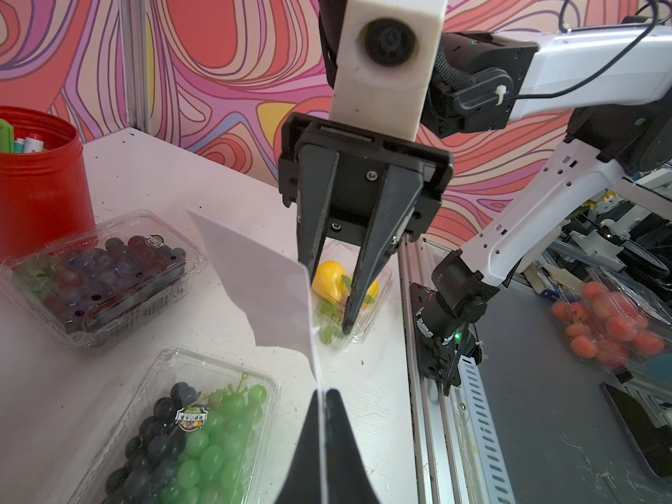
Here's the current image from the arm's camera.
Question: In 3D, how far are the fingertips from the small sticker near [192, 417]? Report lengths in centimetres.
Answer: 21.9 centimeters

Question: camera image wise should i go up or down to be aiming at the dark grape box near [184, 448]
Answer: down

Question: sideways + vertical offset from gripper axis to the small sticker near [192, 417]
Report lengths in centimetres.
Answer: left: 11.9 centimeters and down: 15.4 centimeters

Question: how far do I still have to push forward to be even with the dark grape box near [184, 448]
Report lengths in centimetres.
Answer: 7.9 centimeters

